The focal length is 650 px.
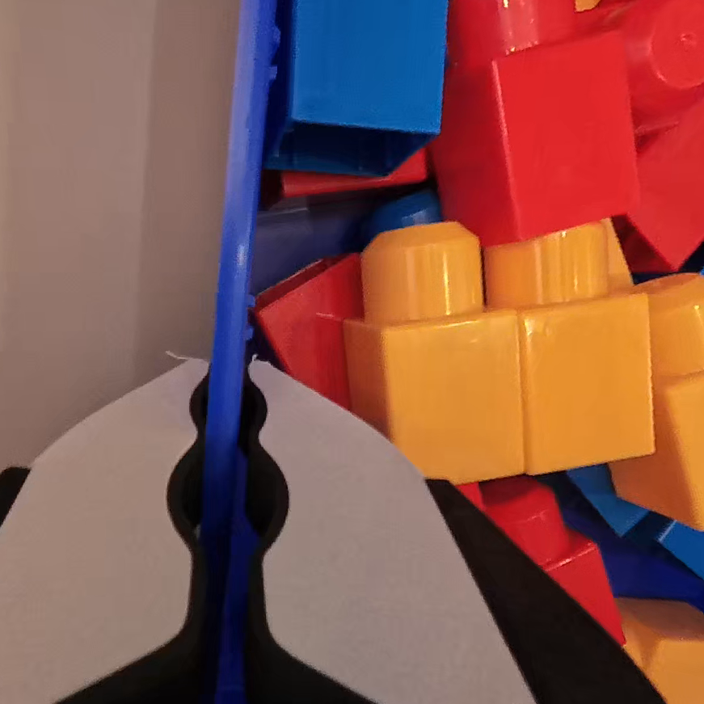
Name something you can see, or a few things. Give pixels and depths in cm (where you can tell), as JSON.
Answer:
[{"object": "small bin", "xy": [267, 115]}, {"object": "blocks", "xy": [543, 364], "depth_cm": 15.6}]

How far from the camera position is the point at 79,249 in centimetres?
18.1

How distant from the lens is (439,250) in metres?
0.151

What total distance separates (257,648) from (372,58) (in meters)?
0.111

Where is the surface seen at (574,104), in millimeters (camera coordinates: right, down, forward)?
(43, -50, 155)

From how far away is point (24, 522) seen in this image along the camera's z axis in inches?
3.01

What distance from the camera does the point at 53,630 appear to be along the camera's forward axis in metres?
0.063

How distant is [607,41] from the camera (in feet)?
0.508

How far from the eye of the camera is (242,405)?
0.116 meters

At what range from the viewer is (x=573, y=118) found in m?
0.155

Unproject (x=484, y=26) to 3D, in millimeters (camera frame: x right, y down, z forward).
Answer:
(24, -67, 154)

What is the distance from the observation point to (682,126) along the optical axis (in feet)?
0.593
